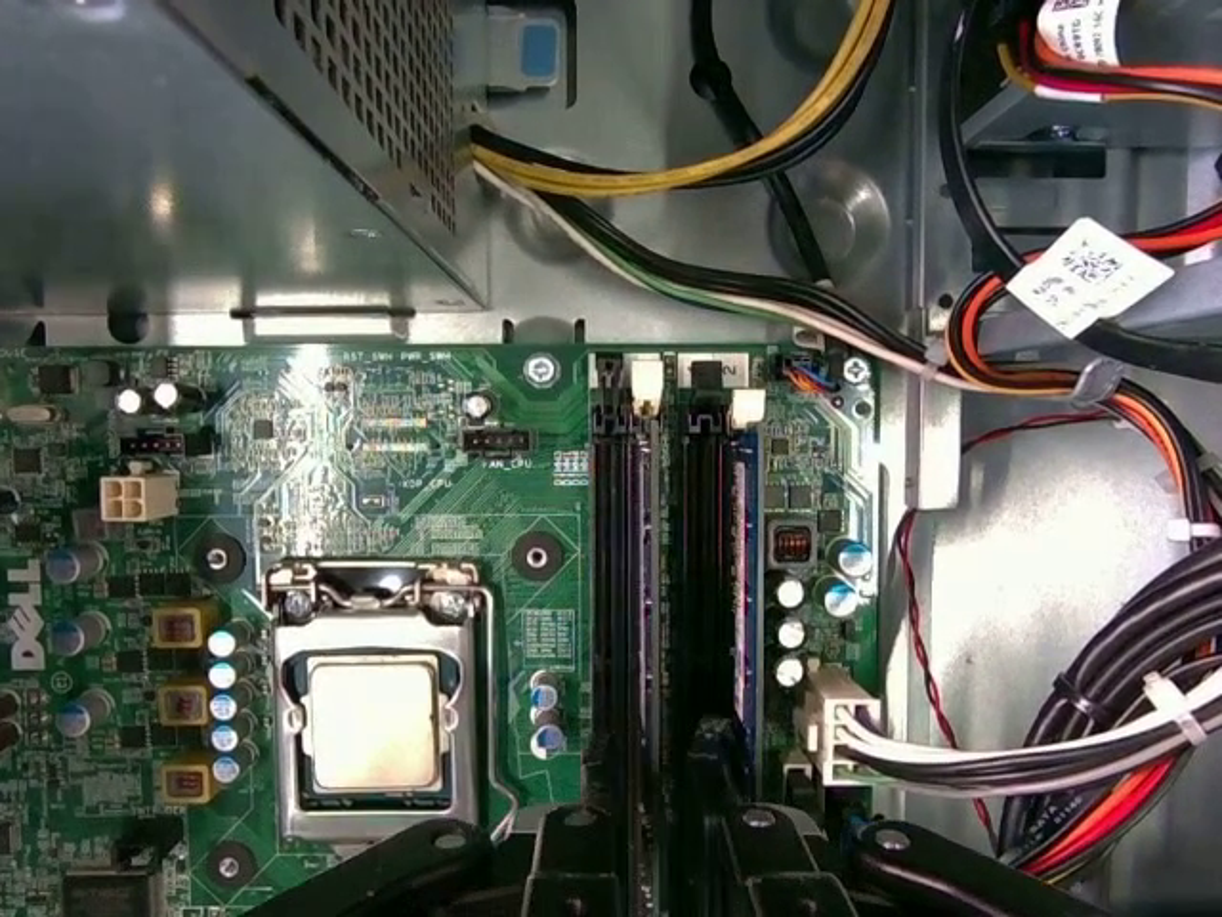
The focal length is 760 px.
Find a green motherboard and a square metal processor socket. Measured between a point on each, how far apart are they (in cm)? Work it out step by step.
Green motherboard: pixel (180, 482), depth ≈ 17.6 cm
Square metal processor socket: pixel (371, 740), depth ≈ 17.5 cm
Gap across the image ≈ 7.5 cm
Depth gap = 17.6 - 17.5 = 0.1 cm
Total distance = √(gap across the image² + depth gap²) = √(7.5² + 0.1²) = 7.5 cm
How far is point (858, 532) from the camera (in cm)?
17.6
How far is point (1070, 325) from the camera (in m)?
0.114
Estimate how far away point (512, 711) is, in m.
0.179
